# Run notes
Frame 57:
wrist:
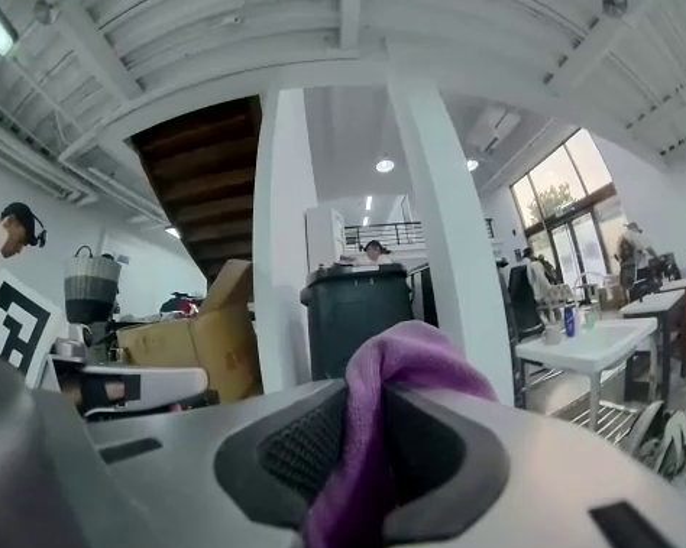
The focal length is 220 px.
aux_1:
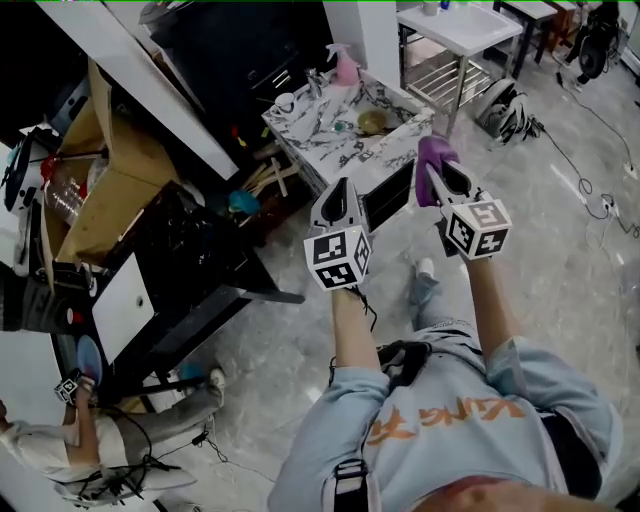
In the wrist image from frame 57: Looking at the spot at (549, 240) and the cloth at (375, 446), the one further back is the spot at (549, 240).
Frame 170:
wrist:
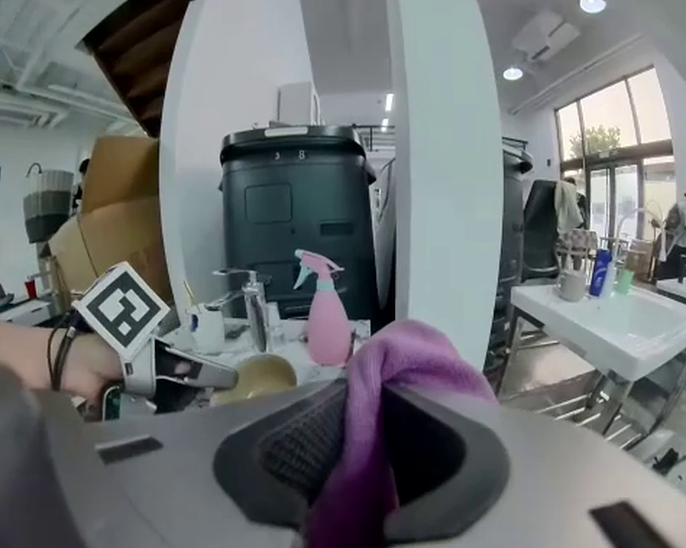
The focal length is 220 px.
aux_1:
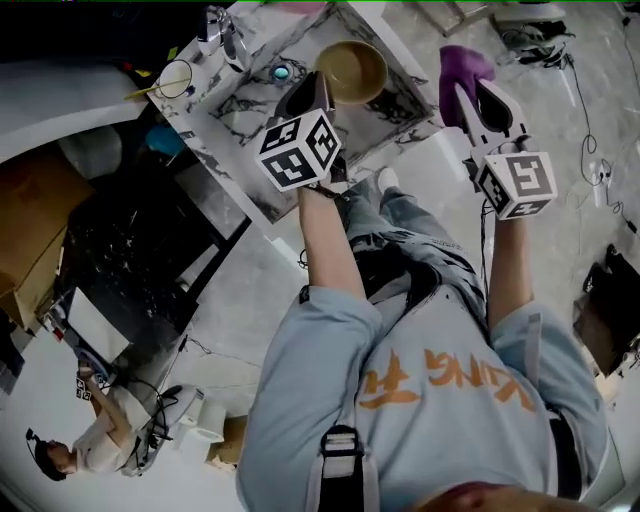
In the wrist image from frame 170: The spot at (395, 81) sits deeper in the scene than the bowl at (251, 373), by 18.3 centimeters.
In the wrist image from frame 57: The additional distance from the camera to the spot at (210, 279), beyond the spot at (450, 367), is 267.6 centimeters.
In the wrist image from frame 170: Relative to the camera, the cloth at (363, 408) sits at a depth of 9.7 centimeters.
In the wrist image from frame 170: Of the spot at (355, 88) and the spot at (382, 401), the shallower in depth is the spot at (382, 401).
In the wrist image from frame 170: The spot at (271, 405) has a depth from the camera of 7.5 centimeters.
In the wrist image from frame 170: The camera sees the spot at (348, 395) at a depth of 10.1 centimeters.
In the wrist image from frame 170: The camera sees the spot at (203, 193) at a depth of 81.3 centimeters.
